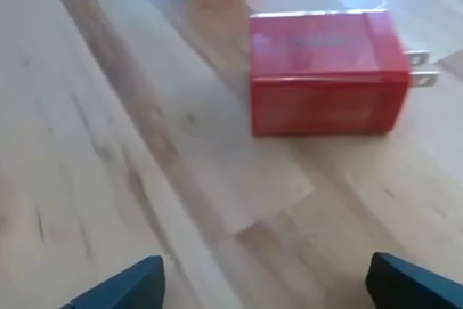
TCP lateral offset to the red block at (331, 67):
Right by 0.018 m
